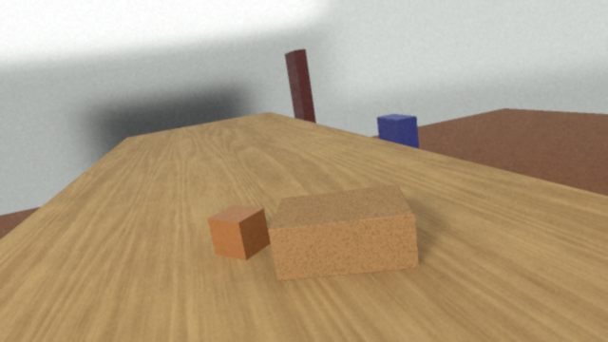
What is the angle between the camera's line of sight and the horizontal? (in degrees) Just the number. 14
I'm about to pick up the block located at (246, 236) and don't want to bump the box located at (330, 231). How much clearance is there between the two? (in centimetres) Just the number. 1.8
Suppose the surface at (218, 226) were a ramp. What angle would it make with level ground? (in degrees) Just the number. 90
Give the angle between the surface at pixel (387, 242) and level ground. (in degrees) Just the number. 90
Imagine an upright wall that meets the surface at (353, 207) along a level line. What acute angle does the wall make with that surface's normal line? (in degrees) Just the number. 0
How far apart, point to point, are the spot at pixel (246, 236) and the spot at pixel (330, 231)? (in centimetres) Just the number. 9.3
